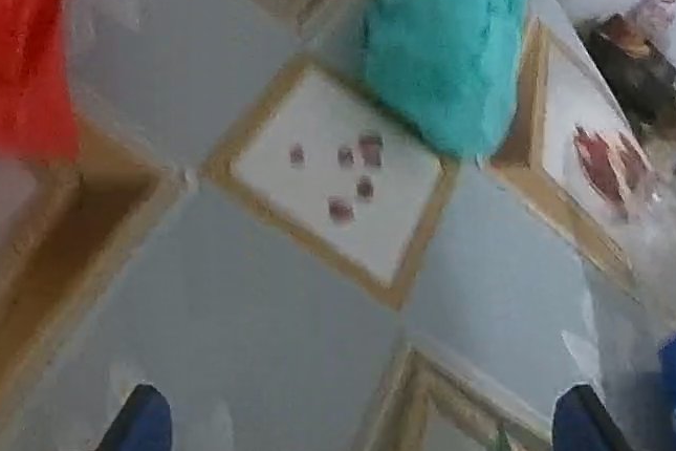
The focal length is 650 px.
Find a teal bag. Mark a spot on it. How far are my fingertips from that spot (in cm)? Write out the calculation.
Where the fingertips would meet: pixel (352, 410), depth ≈ 13.1 cm
Teal bag: pixel (444, 26), depth ≈ 19.5 cm
Ahead = object depth − fingertip depth = 19.5 − 13.1 = 6.4 cm
Right of the fingertips ≈ 2.9 cm
Down from the fingertips ≈ -10.2 cm
Total distance = √(ahead² + right² + down²) = √(6.4² + 2.9² + (-10.2)²) = 12.4 cm
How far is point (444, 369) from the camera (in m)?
0.178
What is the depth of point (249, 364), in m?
0.153
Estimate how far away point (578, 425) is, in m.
0.101
